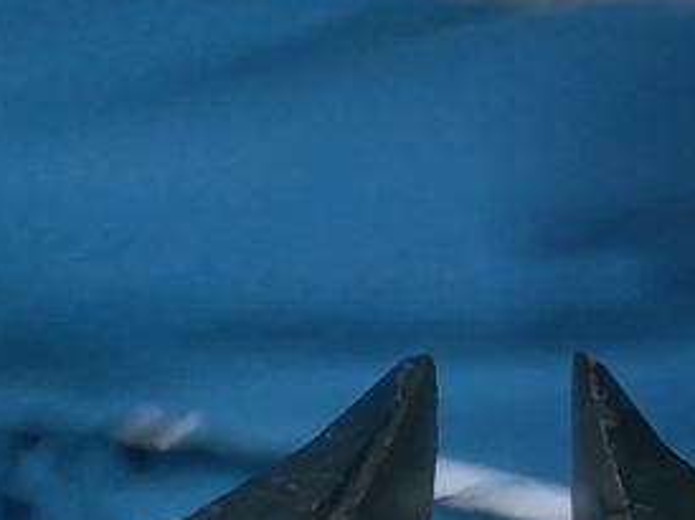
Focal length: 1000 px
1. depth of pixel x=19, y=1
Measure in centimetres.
Around 17.9 cm.
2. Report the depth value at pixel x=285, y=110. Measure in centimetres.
Maybe 16.5 cm.
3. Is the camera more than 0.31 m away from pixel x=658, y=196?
No
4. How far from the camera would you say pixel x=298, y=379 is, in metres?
Around 0.197 m.
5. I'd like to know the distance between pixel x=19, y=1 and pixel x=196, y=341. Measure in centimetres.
Straight line: 6.9 cm.
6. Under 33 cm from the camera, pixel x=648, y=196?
Yes
